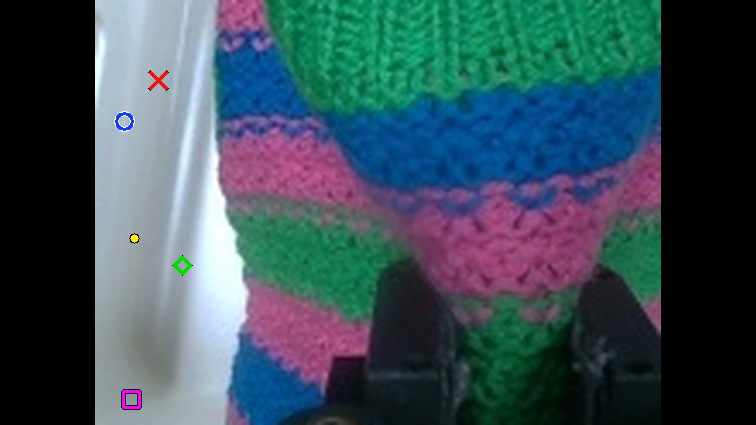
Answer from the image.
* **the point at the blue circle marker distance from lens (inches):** 10.3
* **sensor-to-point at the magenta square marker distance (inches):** 10.9
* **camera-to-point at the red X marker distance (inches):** 10.9
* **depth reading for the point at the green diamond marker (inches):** 11.4
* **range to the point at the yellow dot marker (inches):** 10.9
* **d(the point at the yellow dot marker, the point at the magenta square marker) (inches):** 2.4
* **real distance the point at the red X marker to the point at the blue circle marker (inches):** 0.9
